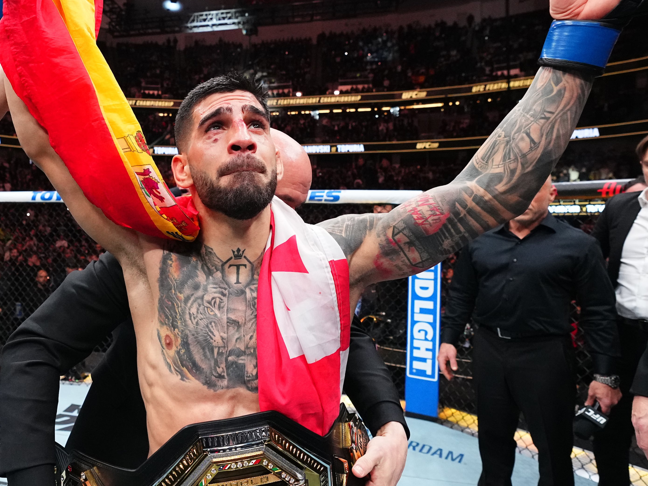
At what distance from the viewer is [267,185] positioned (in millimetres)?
1161

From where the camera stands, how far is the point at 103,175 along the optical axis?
0.98 m

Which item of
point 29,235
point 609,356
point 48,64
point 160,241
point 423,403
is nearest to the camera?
point 48,64

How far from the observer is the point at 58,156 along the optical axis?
3.28 ft

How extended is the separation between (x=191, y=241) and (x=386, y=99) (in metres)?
17.5

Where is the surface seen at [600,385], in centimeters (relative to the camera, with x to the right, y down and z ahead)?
(122, 64, 272)

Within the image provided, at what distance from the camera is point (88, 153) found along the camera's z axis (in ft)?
3.17

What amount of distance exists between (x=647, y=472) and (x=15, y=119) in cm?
412

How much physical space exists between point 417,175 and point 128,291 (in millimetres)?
17530

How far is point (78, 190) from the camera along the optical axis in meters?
1.04

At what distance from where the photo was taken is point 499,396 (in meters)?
2.86

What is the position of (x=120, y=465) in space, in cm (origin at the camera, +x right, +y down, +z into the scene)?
(-49, 53, 125)

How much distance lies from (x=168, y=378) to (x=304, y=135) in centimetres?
1845

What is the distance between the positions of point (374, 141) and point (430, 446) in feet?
51.2

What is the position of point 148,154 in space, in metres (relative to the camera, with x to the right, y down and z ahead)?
(-0.36, -0.18, 1.07)

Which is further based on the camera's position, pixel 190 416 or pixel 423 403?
pixel 423 403

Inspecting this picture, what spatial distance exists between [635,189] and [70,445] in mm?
3162

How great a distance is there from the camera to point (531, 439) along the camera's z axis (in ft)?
12.3

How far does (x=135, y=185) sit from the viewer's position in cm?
101

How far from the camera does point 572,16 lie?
1194mm

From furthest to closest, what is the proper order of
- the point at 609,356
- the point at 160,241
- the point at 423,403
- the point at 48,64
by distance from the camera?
the point at 423,403, the point at 609,356, the point at 160,241, the point at 48,64

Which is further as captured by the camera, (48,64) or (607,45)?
(607,45)

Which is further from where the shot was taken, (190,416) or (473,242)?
(473,242)
